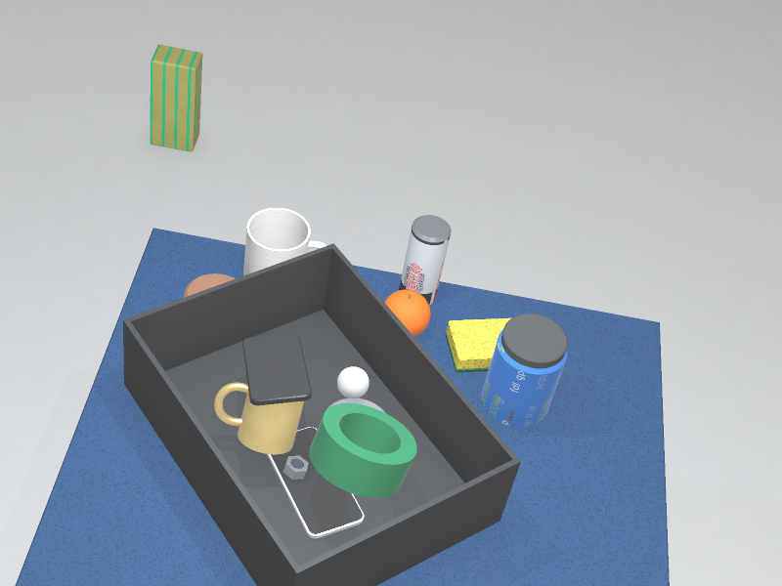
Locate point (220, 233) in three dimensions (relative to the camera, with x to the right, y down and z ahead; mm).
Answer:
(-390, -135, 2911)

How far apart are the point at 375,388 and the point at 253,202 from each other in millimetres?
1419

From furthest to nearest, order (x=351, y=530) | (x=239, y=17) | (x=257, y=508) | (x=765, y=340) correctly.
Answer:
(x=239, y=17) > (x=765, y=340) > (x=351, y=530) > (x=257, y=508)

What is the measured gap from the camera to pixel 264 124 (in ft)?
10.527

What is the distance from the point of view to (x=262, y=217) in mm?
1727

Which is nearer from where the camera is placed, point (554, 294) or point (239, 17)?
point (554, 294)

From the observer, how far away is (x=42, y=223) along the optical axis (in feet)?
9.371

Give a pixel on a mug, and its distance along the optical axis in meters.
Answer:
[262,422], 1.503 meters

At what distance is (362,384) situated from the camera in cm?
156.5

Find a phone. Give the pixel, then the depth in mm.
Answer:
(276, 369), 1511 mm

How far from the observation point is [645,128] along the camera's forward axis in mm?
3420

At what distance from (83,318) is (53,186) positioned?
427 mm

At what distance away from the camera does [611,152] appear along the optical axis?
332.5cm

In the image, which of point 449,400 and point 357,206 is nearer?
point 449,400

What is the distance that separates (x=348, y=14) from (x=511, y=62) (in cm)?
48.2

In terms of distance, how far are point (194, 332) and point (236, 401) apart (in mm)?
102

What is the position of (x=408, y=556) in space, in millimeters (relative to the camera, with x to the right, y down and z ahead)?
(19, 300, 1450)

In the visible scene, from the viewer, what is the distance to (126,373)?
5.192 ft

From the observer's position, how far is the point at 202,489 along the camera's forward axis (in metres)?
1.482
